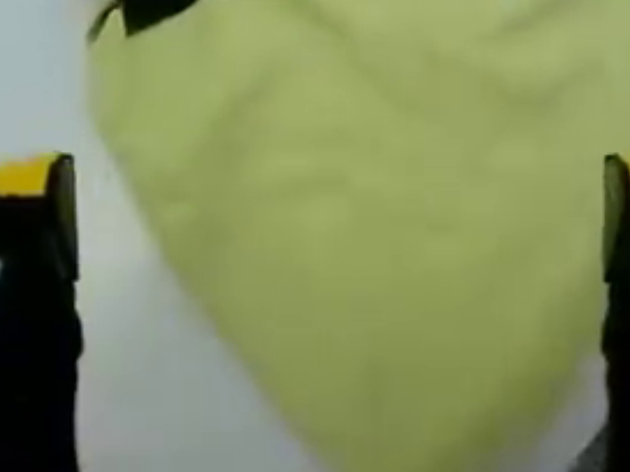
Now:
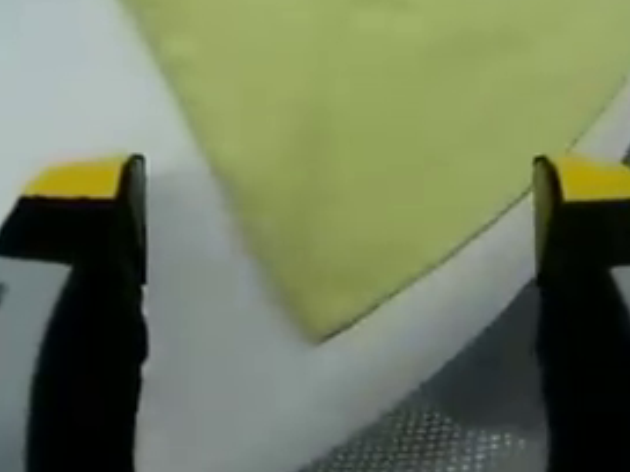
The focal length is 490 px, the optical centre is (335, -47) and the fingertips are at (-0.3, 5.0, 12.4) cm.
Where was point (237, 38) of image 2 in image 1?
[290, 293]
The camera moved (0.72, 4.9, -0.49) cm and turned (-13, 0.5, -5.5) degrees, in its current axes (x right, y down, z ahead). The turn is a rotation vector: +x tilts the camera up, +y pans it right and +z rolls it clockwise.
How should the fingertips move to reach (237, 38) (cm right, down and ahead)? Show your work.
Same point in image 1: (290, 293)
Lens distortion: too large to triangulate
Estimated depth ≈ 16.2 cm
Right of the camera = (x - centre x) · depth / focal length = (237 - 335) · 16.2 / 490 = -3.2 cm
Down from the camera = (y - centre y) · depth / focal length = (38 - (-47)) · 16.2 / 490 = 2.8 cm
Offset = (right, down, depth) - fingertips = (-3.2, 2.8, 16.2) - (-0.3, 5.0, 12.4) = (-2.9, -2.2, 3.8) cm
Between the fingers? no
